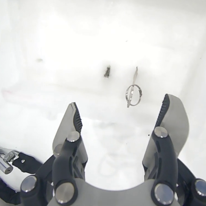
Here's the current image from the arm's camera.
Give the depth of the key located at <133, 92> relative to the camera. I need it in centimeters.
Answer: about 19.0 cm
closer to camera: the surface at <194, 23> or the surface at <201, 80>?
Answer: the surface at <194, 23>
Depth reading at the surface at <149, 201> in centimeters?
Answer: about 5.4 cm
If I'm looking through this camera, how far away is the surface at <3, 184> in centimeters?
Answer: about 39.3 cm
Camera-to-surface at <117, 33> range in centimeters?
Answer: about 15.6 cm
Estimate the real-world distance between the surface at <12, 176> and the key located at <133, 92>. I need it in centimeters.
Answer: about 41.2 cm
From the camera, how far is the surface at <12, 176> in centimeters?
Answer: about 37.8 cm
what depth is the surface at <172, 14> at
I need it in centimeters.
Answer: about 13.2 cm
